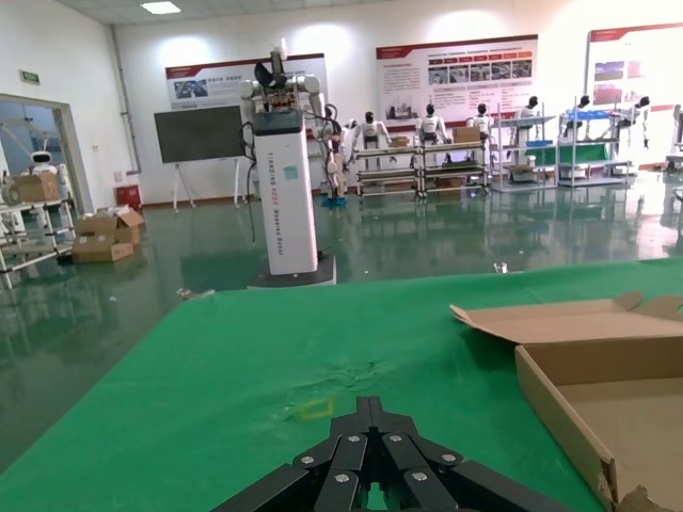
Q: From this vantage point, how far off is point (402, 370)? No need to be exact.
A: 0.6m
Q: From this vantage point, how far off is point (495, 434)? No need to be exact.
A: 0.4m
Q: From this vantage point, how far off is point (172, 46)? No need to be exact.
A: 6.5m
